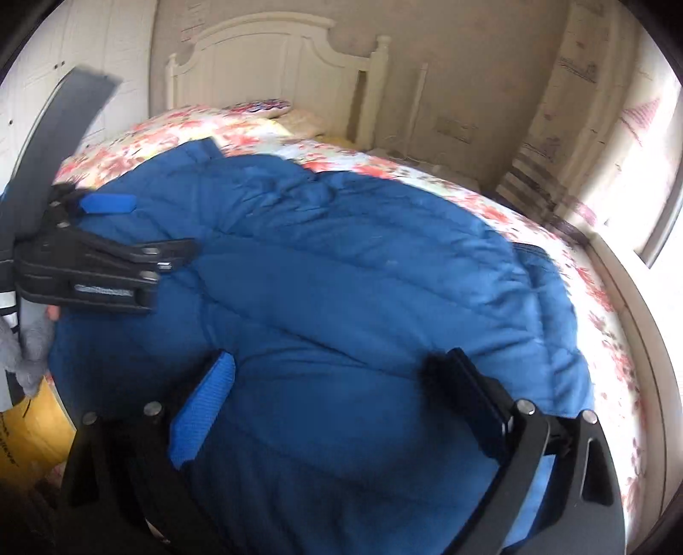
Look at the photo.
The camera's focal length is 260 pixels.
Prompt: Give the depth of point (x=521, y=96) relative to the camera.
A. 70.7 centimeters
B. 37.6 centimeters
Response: A. 70.7 centimeters

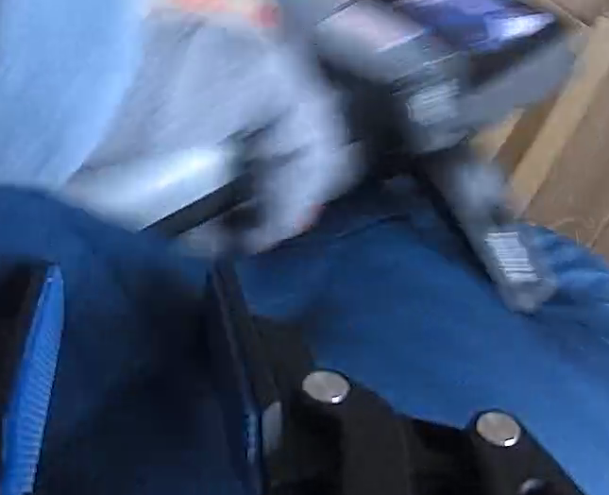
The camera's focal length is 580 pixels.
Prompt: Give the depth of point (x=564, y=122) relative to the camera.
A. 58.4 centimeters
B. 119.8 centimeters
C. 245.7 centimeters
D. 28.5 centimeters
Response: B. 119.8 centimeters

